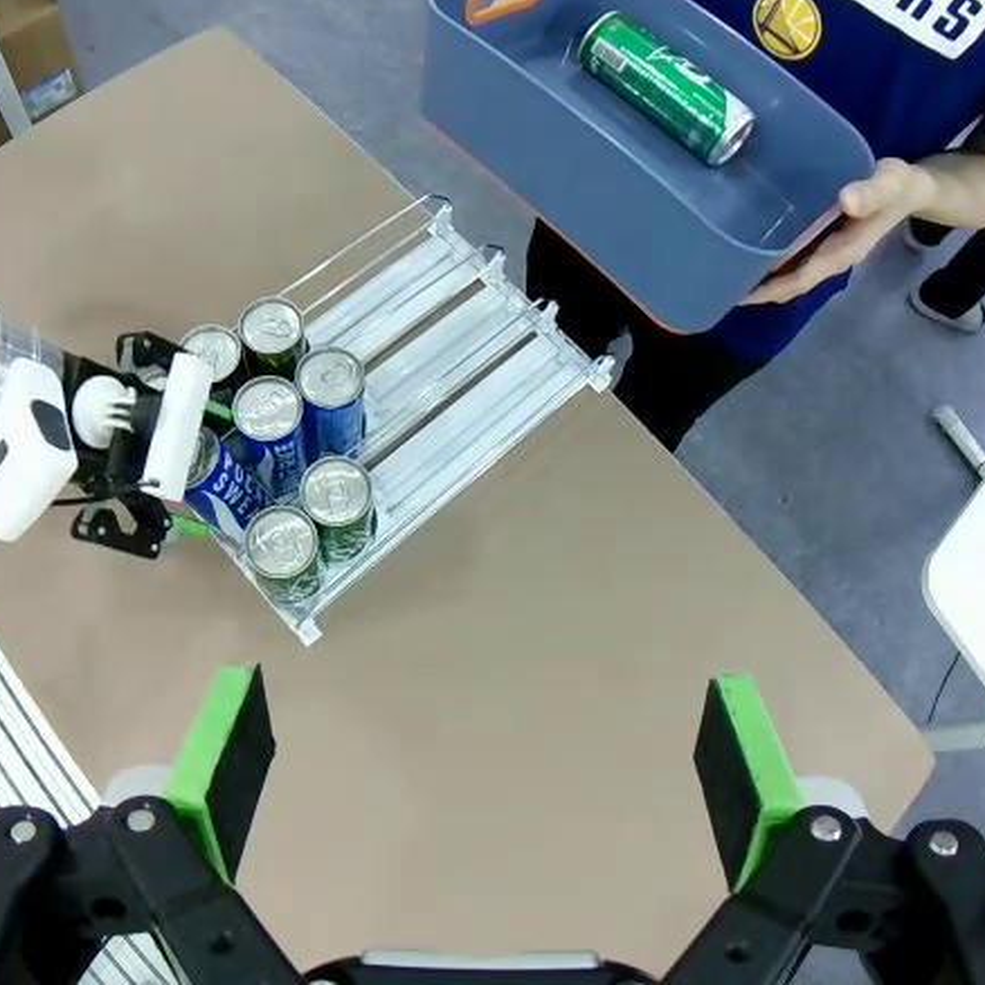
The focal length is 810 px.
- To get the blue POCARI SWEAT can near (x=270, y=444) centred in the shot as soon as possible, should the camera turn left or right?
= left
- Moving from the green can near (x=619, y=52) to the blue POCARI SWEAT can near (x=270, y=444), does the horizontal pixel coordinate increase?
= no
